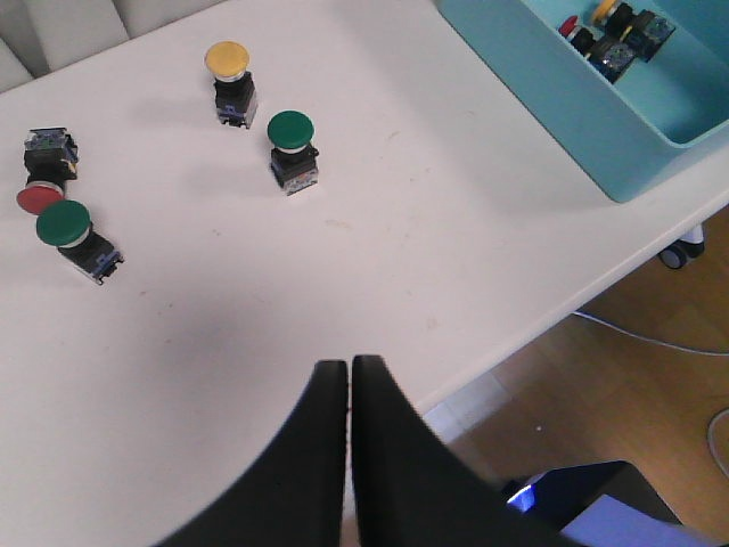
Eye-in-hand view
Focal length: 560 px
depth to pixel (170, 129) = 544 mm
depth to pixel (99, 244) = 446 mm
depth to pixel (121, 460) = 418 mm
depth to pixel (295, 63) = 584 mm
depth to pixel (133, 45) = 588 mm
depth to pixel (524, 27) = 518 mm
